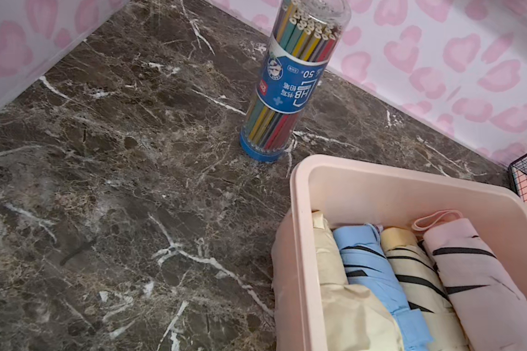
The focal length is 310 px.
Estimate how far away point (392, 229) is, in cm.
37.8
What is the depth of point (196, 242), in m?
0.36
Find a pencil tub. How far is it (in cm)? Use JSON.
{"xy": [315, 12], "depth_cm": 27.9}
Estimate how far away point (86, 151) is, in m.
0.36
